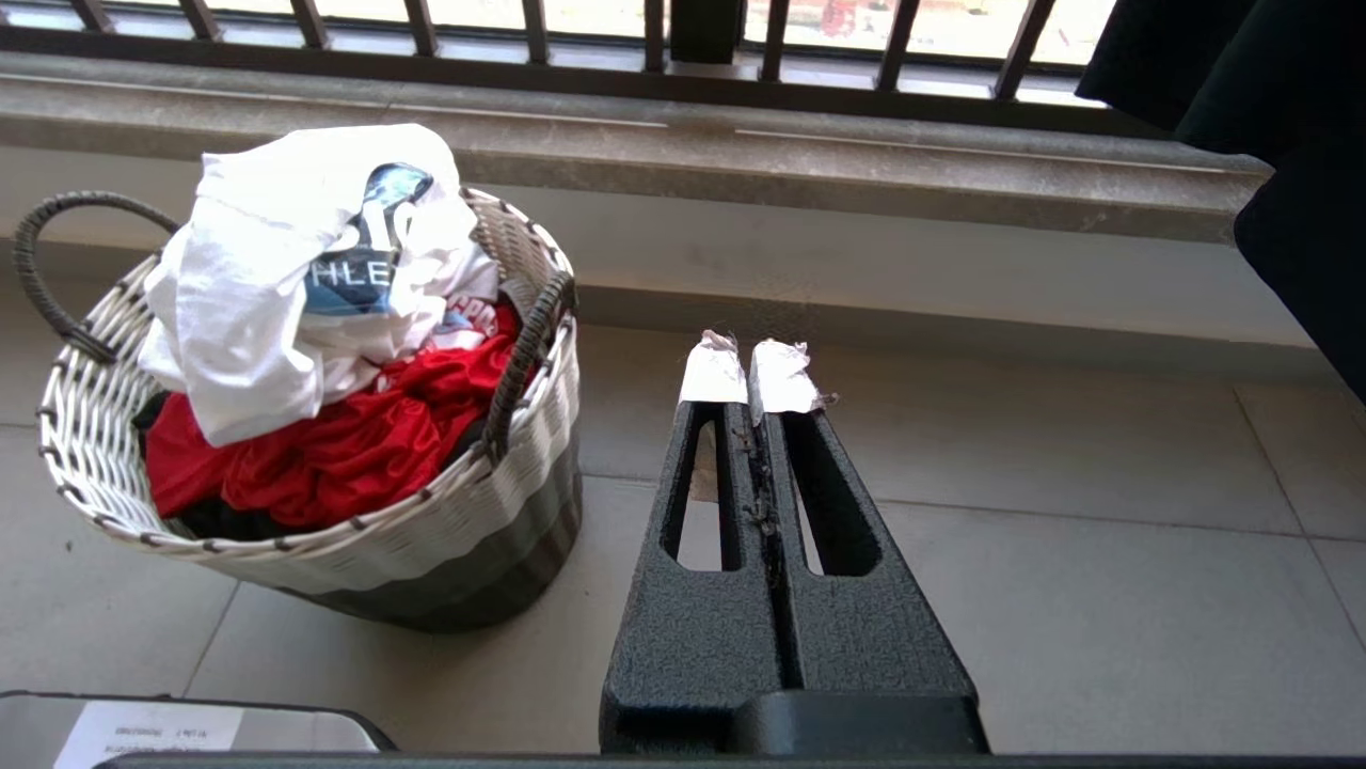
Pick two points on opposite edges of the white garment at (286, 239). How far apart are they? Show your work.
Actual span ≈ 15.8 cm
Edge pixels: (250, 150), (350, 393)
Apparent span = √((350 − 250)² + (393 − 150)²) = 263 px
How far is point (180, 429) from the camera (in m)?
0.50
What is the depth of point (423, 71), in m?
0.78
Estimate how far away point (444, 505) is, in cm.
44.3
